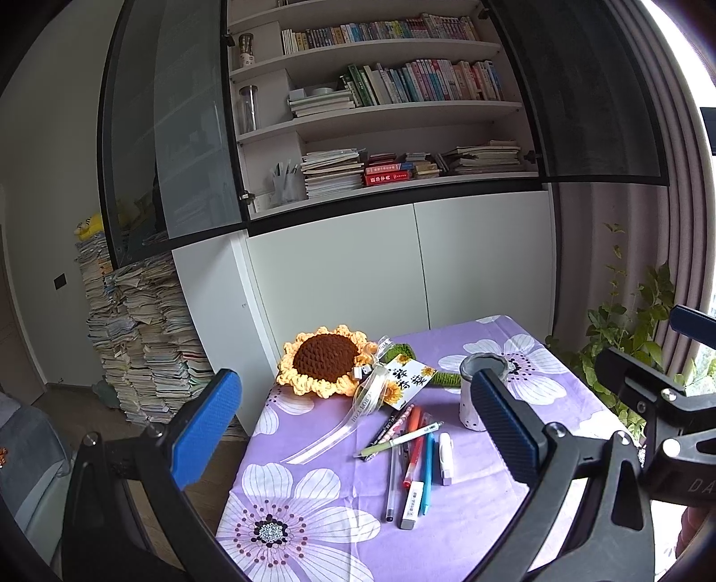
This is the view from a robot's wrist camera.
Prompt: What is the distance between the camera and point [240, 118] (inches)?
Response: Close to 28.3in.

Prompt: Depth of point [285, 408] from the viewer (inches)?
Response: I'd say 18.9in.

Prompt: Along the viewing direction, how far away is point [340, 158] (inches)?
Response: Around 31.0in.

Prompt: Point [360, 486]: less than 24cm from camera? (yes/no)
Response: No.

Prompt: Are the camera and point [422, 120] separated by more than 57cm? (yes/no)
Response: Yes.

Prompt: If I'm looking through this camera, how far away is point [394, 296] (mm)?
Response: 864mm.

